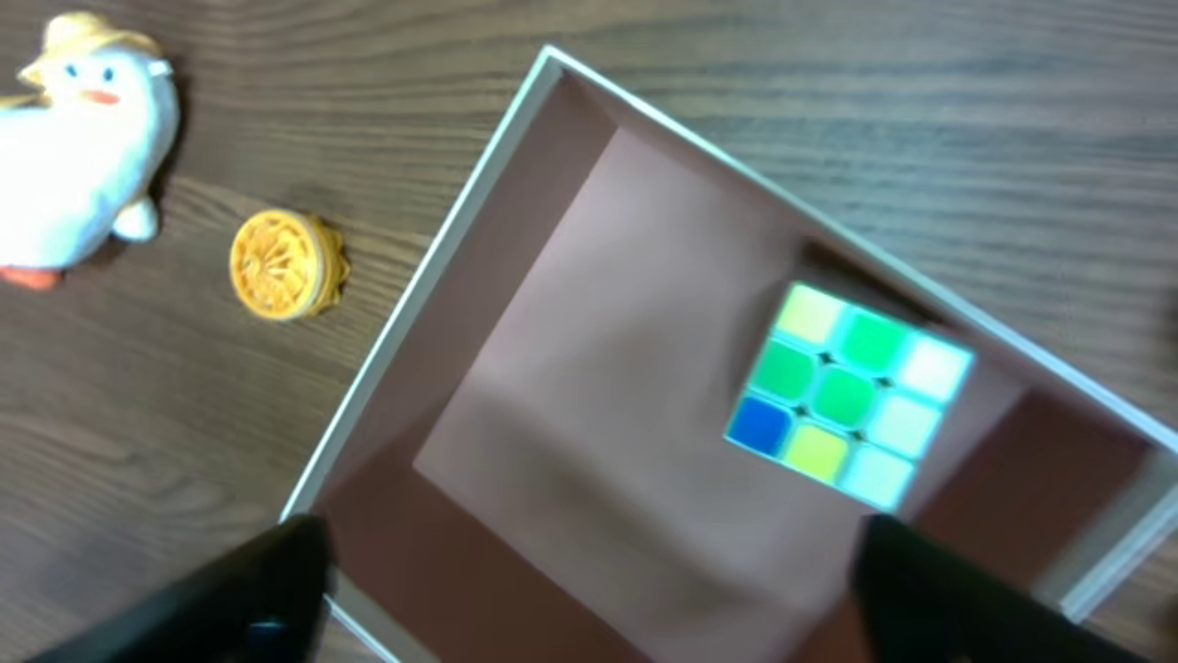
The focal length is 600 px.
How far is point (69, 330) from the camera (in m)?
0.349
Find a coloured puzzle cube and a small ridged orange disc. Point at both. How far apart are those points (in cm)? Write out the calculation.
Coloured puzzle cube: at (856, 378), depth ≈ 18.2 cm
Small ridged orange disc: at (288, 266), depth ≈ 27.7 cm
Offset in the image plane ≈ 22.5 cm
Depth offset = 27.7 − 18.2 = 9.5 cm
Distance = √(offset in the image plane² + depth offset²) = √(22.5² + 9.5²) = 24.4 cm
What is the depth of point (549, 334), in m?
0.269
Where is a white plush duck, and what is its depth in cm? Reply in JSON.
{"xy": [83, 140], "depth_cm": 27.8}
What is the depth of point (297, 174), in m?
0.297
